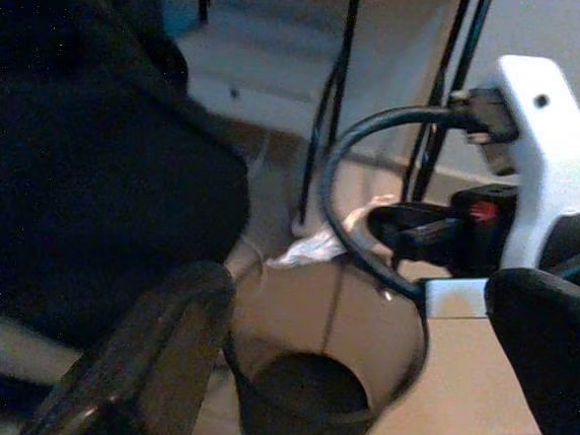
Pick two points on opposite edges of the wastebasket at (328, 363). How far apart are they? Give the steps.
True span: about 22.7 cm
Edge pixels: (236, 384), (427, 342)
Span in the image = sqrt((427 - 236)^2 + (384 - 342)^2) = 196 px
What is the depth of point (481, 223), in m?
0.182
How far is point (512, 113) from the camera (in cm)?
14.6
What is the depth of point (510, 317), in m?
0.091
